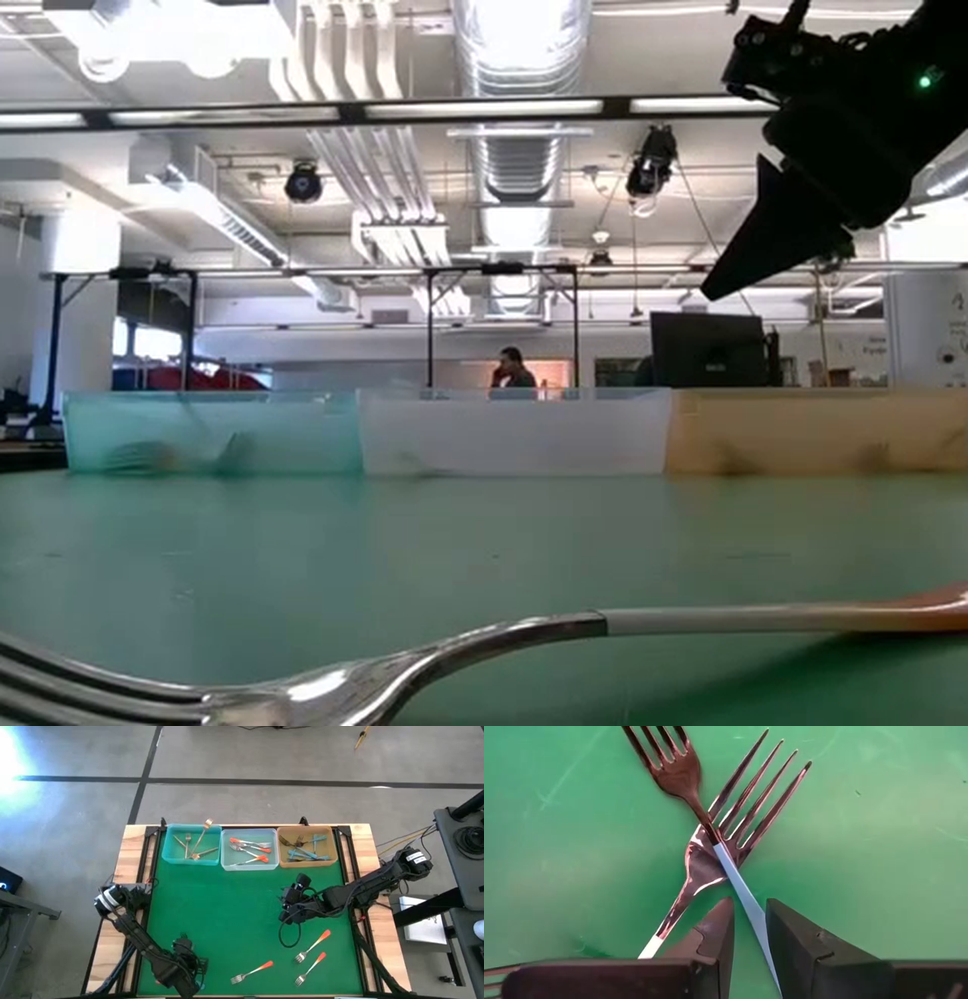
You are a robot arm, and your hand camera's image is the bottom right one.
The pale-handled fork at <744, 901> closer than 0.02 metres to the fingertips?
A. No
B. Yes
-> B. Yes
